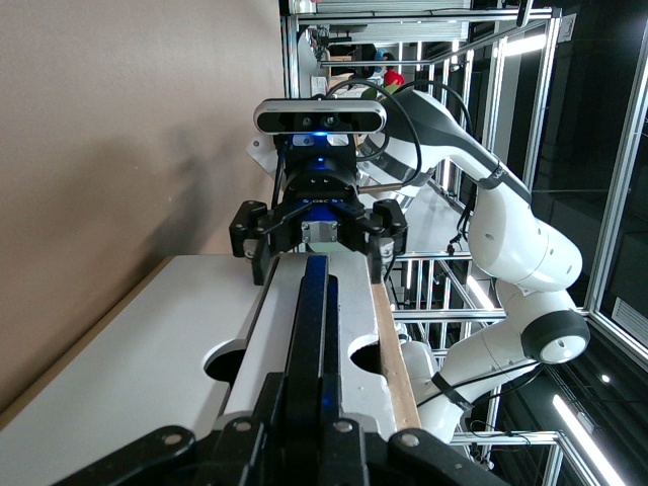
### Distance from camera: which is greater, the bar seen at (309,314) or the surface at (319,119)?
the surface at (319,119)

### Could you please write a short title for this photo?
Robot arm in a metal-framed workspace

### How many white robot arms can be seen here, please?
One

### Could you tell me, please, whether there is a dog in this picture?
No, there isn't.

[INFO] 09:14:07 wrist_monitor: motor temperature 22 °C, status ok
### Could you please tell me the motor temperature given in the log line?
The log line gives a motor temperature of 22 °C.

